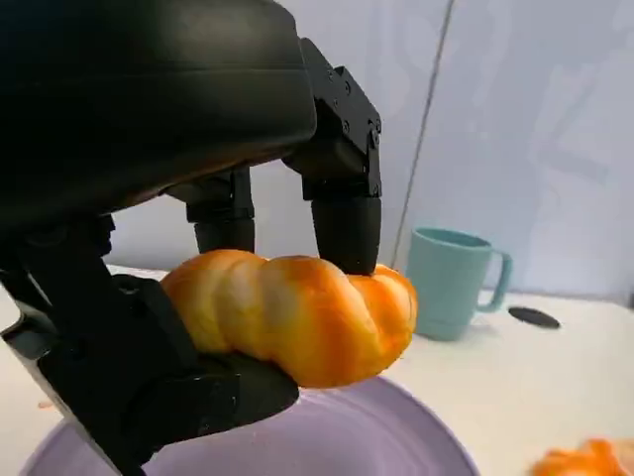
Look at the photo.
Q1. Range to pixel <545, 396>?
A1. The camera is 12 inches from pixel <545, 396>.

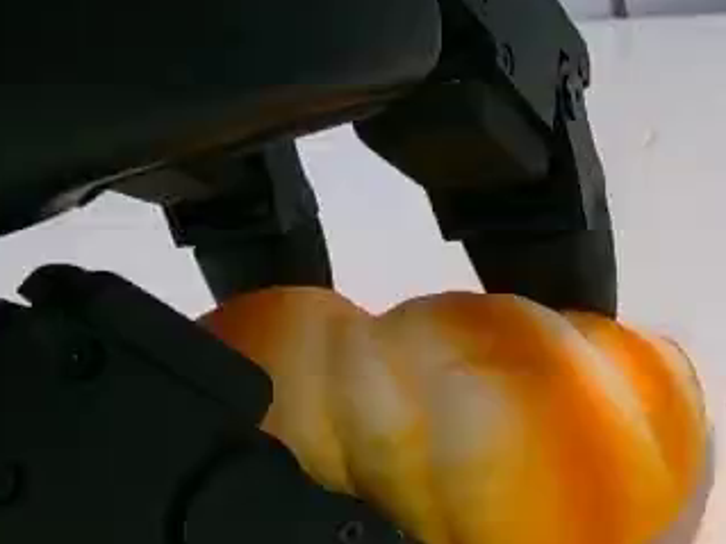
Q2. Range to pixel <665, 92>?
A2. The camera is 13 inches from pixel <665, 92>.

